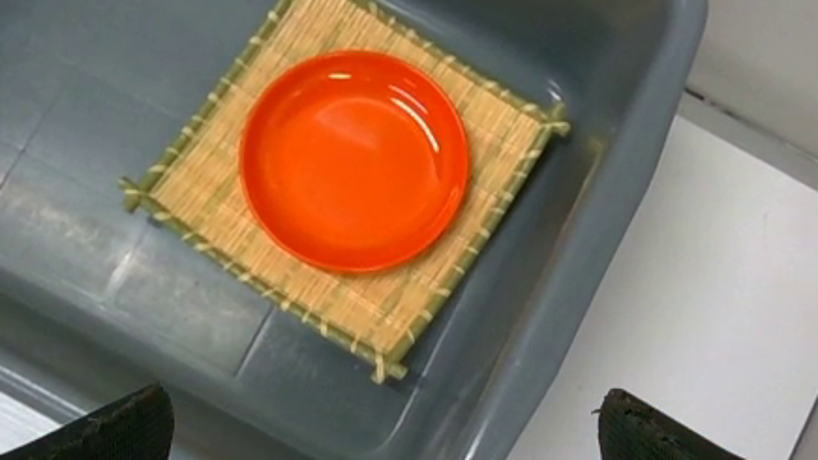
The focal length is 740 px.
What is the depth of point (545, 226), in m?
0.47
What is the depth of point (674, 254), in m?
0.53
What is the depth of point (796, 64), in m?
0.47
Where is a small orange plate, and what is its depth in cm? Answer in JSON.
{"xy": [355, 166], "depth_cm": 49.9}
